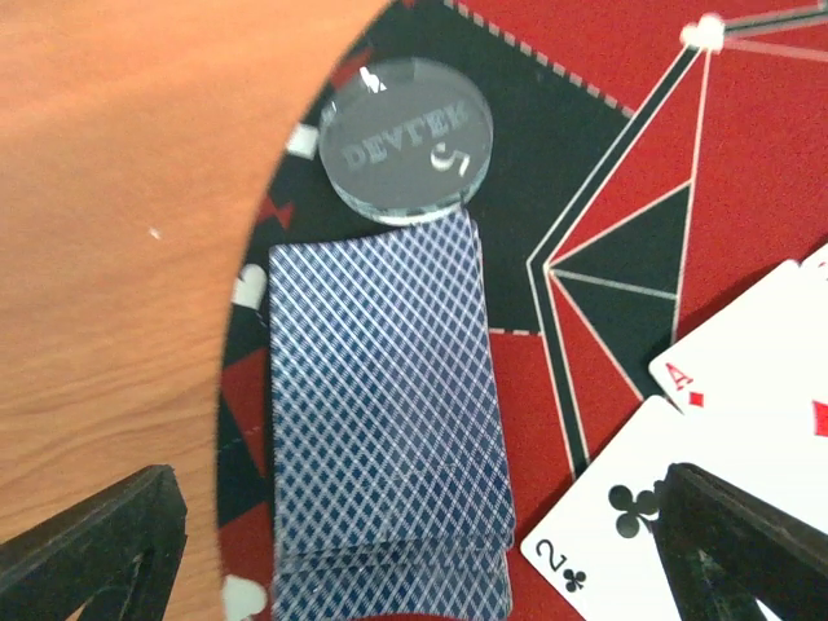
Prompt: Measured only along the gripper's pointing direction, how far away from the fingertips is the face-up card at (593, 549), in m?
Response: 0.028 meters.

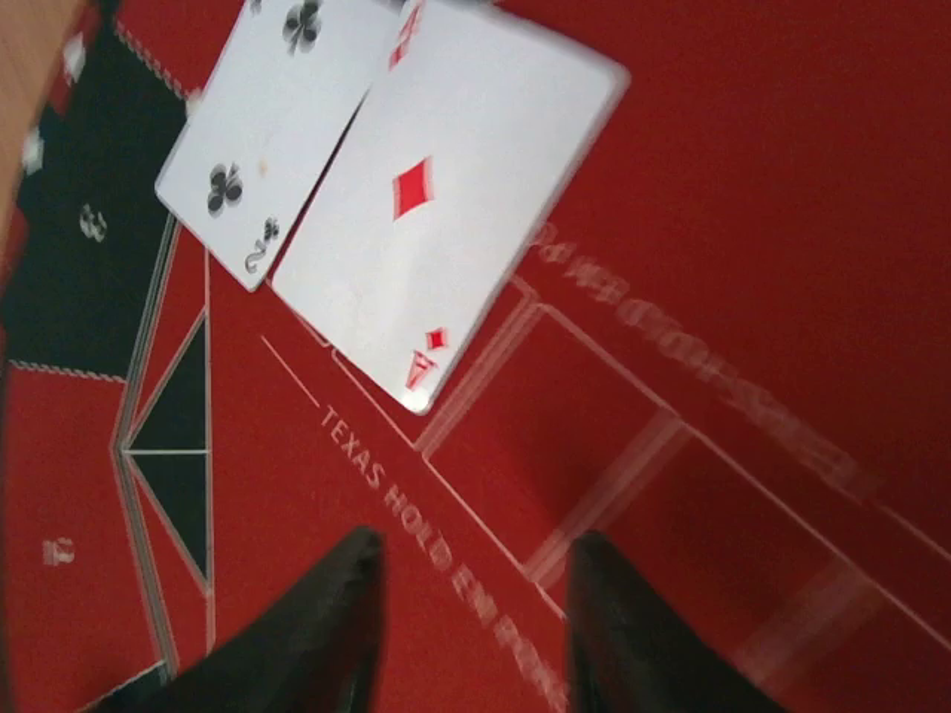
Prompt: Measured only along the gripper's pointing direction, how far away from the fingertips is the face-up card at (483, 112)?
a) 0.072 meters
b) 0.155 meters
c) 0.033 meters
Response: a) 0.072 meters

